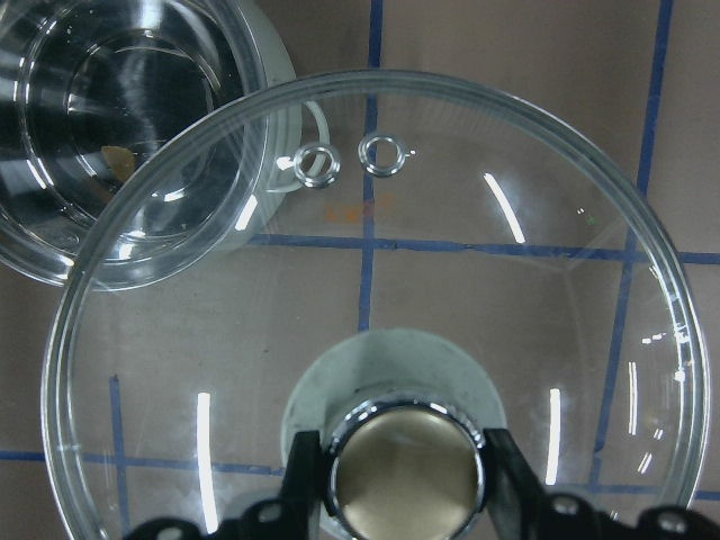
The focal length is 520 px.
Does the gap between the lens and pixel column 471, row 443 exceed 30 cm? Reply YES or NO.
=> NO
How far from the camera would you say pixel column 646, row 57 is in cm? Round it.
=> 43
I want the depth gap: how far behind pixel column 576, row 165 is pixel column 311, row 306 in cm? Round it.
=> 29
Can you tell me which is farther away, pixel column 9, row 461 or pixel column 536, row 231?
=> pixel column 9, row 461
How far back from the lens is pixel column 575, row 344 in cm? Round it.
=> 49
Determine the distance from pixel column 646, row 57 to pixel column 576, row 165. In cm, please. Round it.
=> 31
